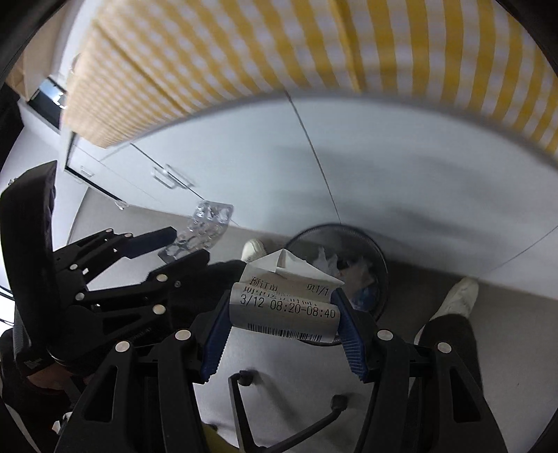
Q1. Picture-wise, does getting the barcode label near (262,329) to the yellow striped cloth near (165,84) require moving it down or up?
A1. up

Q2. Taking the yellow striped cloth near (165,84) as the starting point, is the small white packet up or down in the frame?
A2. down

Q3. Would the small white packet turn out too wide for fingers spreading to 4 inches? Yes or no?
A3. no

